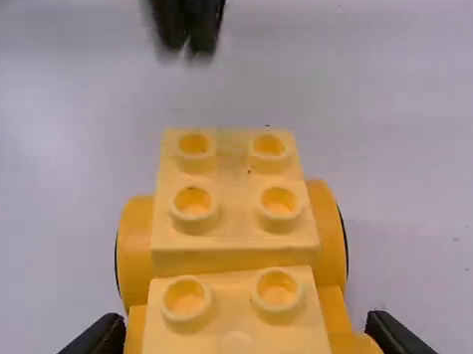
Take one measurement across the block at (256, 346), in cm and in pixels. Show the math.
Real size ≈ 3.3 cm
Endpoints: (143, 346), (330, 346)
Apparent size = 330 - 143 = 187 px
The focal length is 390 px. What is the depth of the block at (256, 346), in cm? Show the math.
Depth = focal length * real size / apparent size = 390 * 3.3 / 187 = 6.9 cm
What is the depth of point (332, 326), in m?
0.084
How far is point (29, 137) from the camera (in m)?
0.190
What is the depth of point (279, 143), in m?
0.100
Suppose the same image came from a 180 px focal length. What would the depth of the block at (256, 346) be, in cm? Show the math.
Depth = focal length * real size / apparent size = 180 * 3.3 / 187 = 3.2 cm
